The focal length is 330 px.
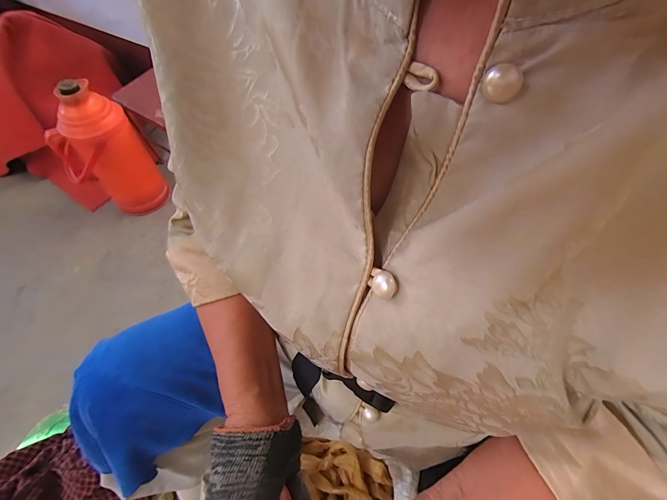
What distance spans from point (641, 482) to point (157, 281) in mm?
963

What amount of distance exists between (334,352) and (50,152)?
1.500m

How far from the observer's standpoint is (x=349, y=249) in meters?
0.152

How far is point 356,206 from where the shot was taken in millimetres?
138

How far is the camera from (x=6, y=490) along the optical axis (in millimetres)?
464

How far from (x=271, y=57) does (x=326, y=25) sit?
40mm

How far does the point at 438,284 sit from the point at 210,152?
13.8cm

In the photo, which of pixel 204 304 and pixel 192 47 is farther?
pixel 204 304

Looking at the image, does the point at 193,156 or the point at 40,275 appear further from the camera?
the point at 40,275

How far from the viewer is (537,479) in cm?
21.5

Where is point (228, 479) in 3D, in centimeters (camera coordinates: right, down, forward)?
(-7.0, 15.3, 22.1)

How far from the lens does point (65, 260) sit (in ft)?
3.000

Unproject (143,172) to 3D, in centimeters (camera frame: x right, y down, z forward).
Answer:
(-56.0, -22.9, 97.2)

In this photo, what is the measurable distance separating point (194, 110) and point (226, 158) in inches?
1.19

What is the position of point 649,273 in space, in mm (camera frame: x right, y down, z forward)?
(111, 8, 116)

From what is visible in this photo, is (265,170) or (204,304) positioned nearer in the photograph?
(265,170)

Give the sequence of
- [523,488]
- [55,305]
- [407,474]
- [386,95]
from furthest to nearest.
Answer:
[55,305], [407,474], [523,488], [386,95]

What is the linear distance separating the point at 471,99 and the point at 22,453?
0.788 meters

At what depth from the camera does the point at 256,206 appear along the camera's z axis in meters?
0.177

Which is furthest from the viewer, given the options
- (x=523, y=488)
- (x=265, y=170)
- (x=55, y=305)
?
(x=55, y=305)

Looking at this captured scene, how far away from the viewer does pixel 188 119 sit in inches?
7.01

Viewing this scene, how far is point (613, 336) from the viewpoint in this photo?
0.439 ft

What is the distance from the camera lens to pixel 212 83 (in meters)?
0.179
